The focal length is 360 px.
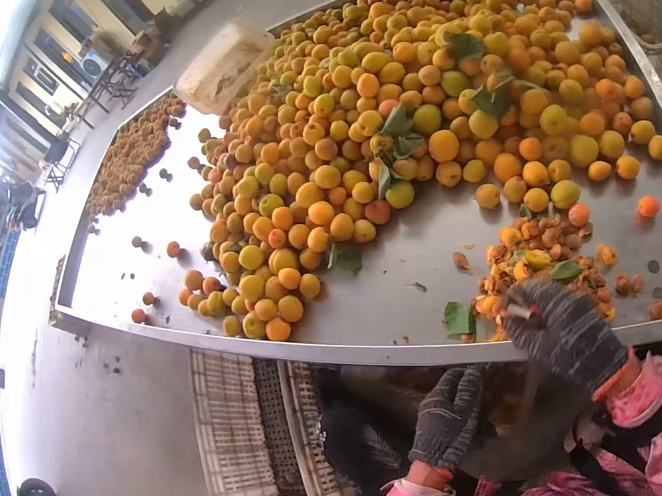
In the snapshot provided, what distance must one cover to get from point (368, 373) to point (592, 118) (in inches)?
27.42

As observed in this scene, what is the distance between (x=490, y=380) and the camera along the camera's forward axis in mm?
639

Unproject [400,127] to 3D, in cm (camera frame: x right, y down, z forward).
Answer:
(10.2, -18.6, 51.5)

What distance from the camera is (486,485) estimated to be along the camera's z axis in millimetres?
405

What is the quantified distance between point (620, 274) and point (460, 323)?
22.9cm

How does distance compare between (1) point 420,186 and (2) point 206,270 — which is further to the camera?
(2) point 206,270

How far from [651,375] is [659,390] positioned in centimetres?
1.7

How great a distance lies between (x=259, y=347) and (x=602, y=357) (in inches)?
18.99

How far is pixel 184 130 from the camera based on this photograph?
117.7cm

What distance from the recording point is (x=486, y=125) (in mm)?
468

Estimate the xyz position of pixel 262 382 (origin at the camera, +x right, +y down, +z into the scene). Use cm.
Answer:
(-23.0, 41.4, 103.8)

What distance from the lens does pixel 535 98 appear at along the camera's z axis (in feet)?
1.37

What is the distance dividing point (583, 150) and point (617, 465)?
468 millimetres

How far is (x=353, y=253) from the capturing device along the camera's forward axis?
0.59m

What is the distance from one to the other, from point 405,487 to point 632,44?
0.76 m

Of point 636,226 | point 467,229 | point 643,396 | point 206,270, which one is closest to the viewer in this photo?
point 643,396

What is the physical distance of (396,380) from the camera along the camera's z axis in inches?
31.88

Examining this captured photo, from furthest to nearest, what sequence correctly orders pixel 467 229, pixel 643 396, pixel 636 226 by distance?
1. pixel 467 229
2. pixel 636 226
3. pixel 643 396

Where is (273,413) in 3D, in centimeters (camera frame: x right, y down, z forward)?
(-19.6, 49.4, 98.4)

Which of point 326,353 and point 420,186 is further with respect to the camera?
point 420,186

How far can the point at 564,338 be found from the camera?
0.795 feet

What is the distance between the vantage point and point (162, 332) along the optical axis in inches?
28.11
